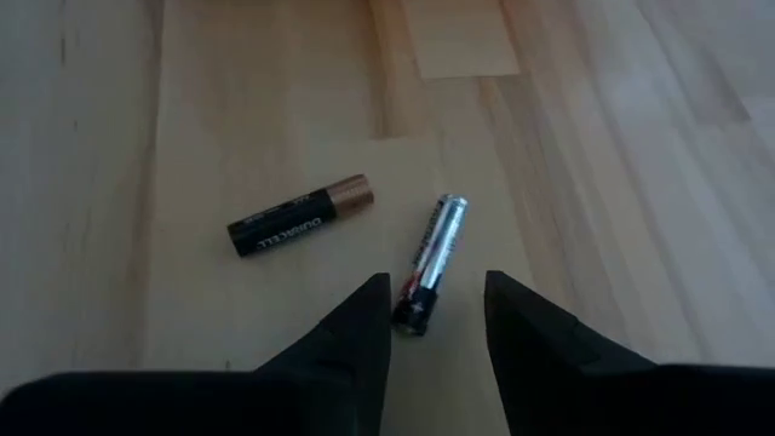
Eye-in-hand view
Input: Depth to the black Duracell battery at pixel (279, 224), please.
Output: 11 centimeters
Input: What's the overall length of the black Duracell battery at pixel (279, 224)?
Output: 4 centimeters
Input: How wide does the black Duracell battery at pixel (279, 224) measure?
Output: 1 centimeter
